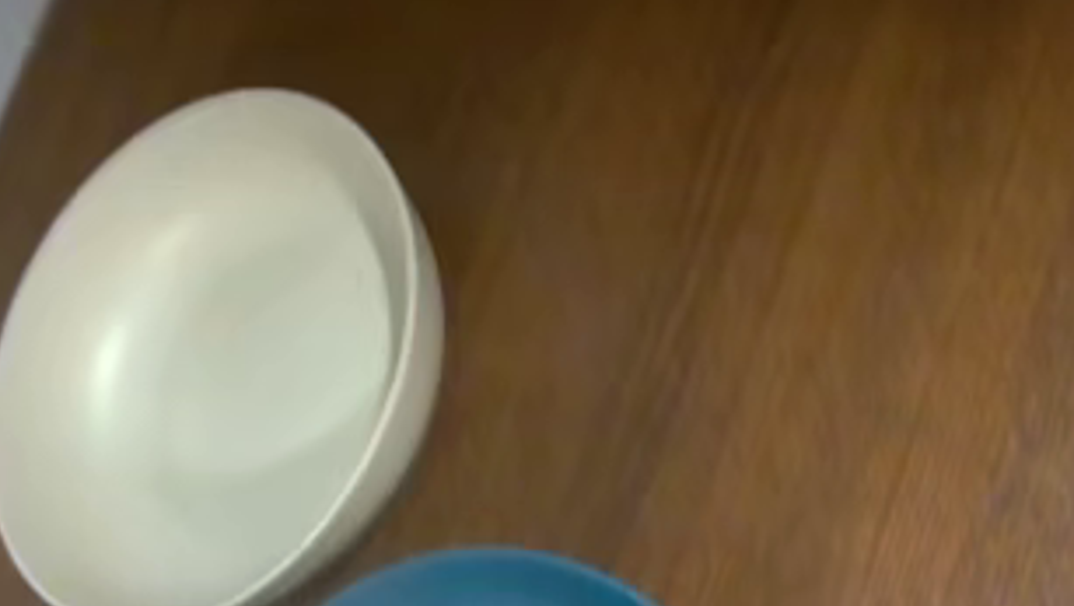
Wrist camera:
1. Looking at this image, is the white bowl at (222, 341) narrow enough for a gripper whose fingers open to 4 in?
Nope.
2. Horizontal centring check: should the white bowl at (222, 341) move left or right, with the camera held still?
Right.
